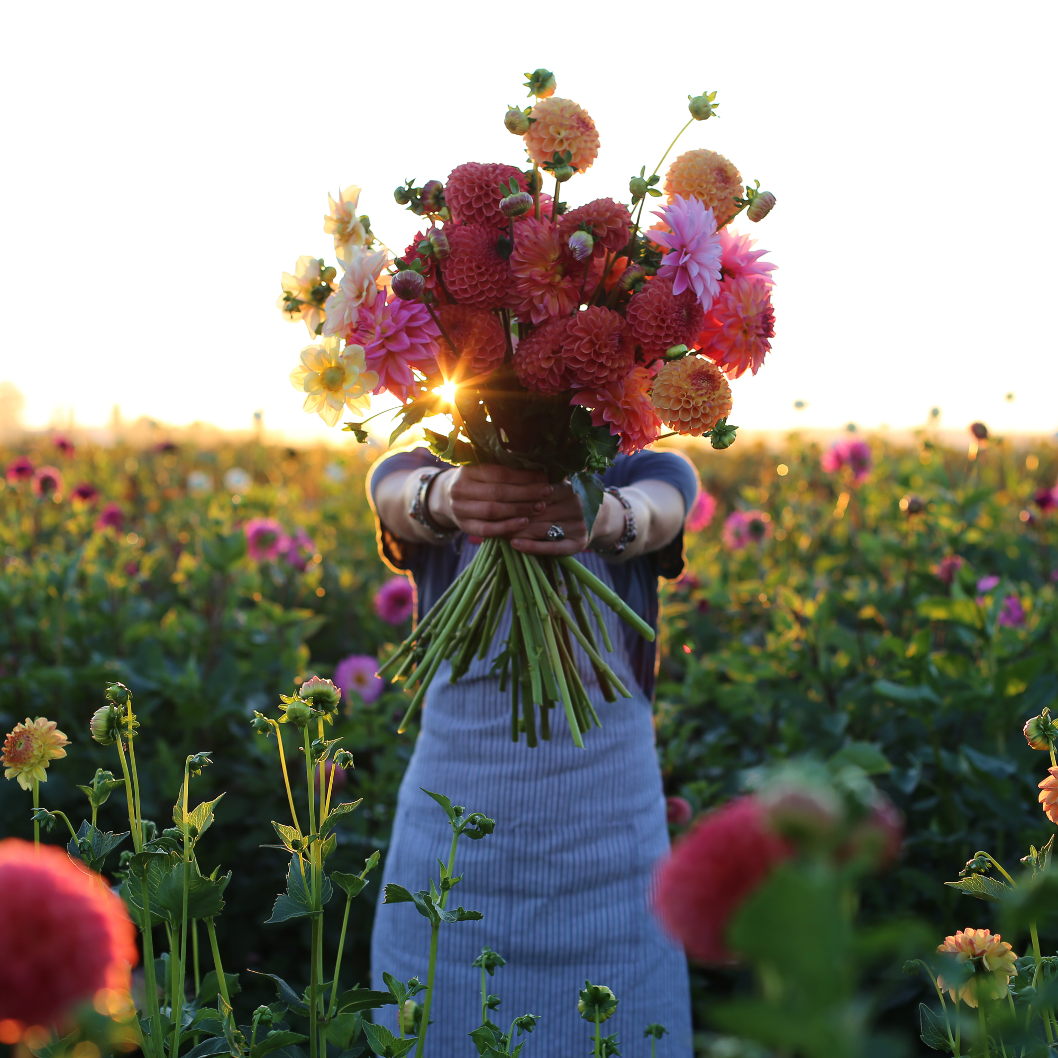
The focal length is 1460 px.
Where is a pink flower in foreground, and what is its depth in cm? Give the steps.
Location: (690, 248)
Edge pixels: (677, 194), (707, 311)
Apparent size = √((707 - 677)² + (311 - 194)²) = 121 px
Real size ≈ 9.8 cm
Depth = focal length · real size / apparent size = 1460 · 9.8 / 121 = 118.2 cm
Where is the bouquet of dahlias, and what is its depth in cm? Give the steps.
Location: (537, 361)
Edge pixels: (516, 736), (585, 112)
Apparent size = √((585 - 516)² + (736 - 112)²) = 628 px
Real size ≈ 53.0 cm
Depth = focal length · real size / apparent size = 1460 · 53.0 / 628 = 123.2 cm
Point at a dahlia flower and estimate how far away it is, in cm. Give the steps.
Location: (715, 875)
Edge pixels: (679, 938), (757, 801)
Apparent size = √((757 - 679)² + (938 - 801)²) = 158 px
Real size ≈ 6.9 cm
Depth = focal length · real size / apparent size = 1460 · 6.9 / 158 = 63.8 cm
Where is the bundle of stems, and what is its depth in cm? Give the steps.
Location: (527, 641)
Edge pixels: (415, 630), (651, 639)
Apparent size = √((651 - 415)² + (639 - 630)²) = 236 px
Real size ≈ 22.8 cm
Depth = focal length · real size / apparent size = 1460 · 22.8 / 236 = 141.1 cm
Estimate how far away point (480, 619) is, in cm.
143.5
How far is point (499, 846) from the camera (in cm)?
149.3
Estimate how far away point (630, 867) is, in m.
1.51
